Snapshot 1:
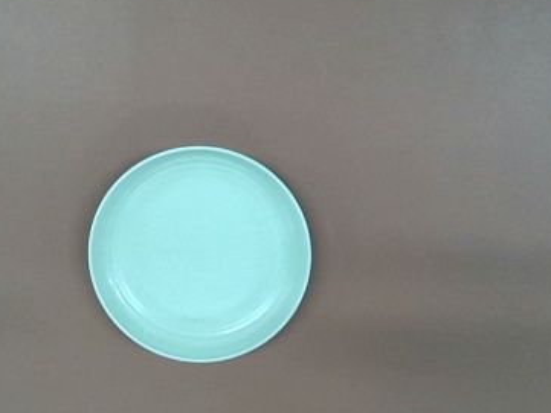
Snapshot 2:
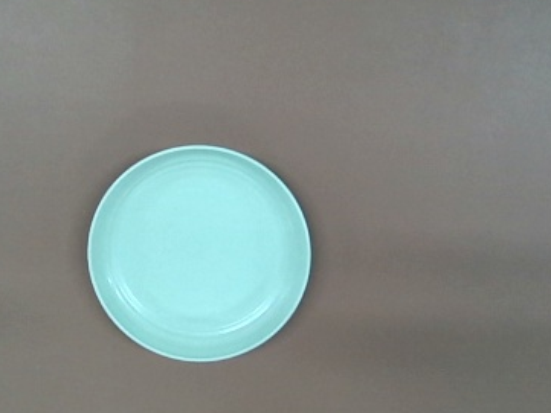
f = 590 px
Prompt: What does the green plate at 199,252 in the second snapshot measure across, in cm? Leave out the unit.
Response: 19.9

